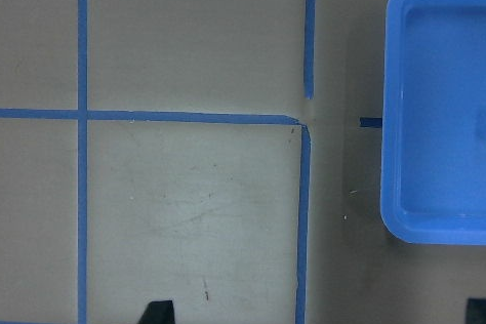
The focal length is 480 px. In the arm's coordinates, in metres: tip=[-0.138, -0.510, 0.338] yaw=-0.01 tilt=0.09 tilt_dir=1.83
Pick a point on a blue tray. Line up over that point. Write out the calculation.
Blue tray: pixel (482, 45)
Going straight down, the gripper lands at: (308, 179)
Offset right in the image ~ 0.183 m
Offset up in the image ~ 0.137 m
Image right, in the arm's axes = (cos(yaw), sin(yaw)) = (cos(-0.01), sin(-0.01)) = (1.000, -0.010)
Image up, in the arm's axes = (-sin(yaw), cos(yaw)) = (0.010, 1.000)
Move = offset right * image right + offset up * image up = 0.183 * (1.000, -0.010) + 0.137 * (0.010, 1.000) = (0.184, 0.135) m
New position = tip + move = (-0.138, -0.510) + (0.184, 0.135) = (0.046, -0.375) m
Distance to move = sqrt(0.184**2 + 0.135**2) = 0.228 m
Lined up before the move (within 0.02 m)? 0.228 >= 0.02, so no
